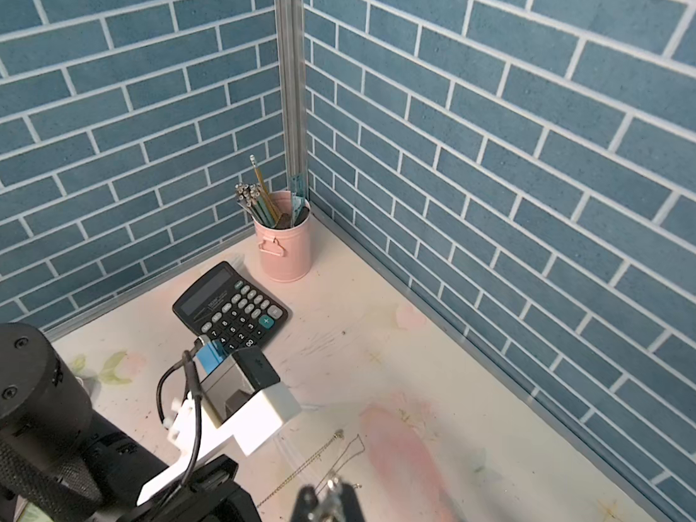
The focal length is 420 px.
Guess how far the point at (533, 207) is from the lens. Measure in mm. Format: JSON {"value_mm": 505}
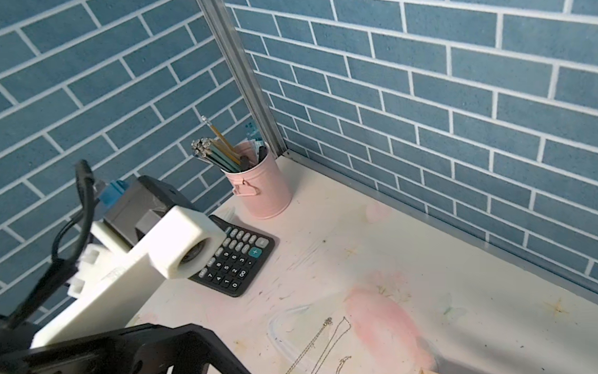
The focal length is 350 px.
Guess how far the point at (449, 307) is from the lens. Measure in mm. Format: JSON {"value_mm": 480}
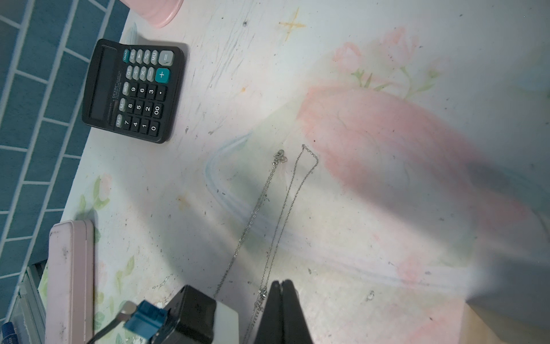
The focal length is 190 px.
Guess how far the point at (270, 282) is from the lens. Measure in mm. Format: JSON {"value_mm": 180}
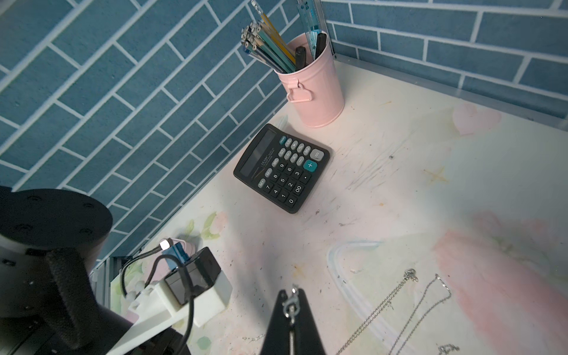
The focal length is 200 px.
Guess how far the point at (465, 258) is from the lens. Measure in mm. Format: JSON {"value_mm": 215}
